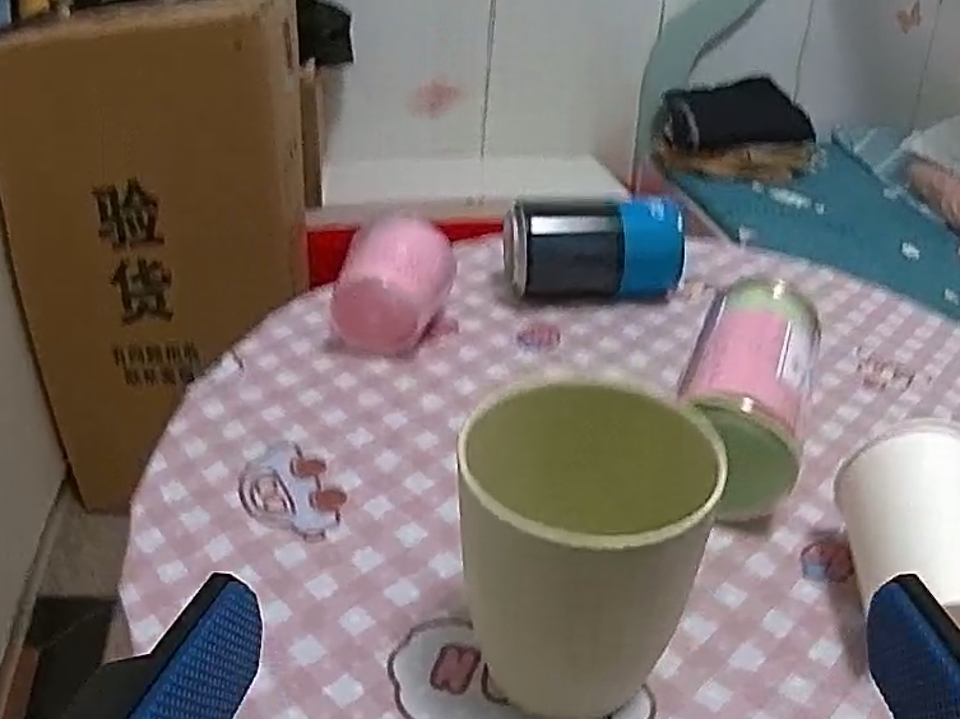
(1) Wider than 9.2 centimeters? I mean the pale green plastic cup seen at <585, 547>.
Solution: No
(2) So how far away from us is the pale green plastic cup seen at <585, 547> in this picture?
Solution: 19.5 centimeters
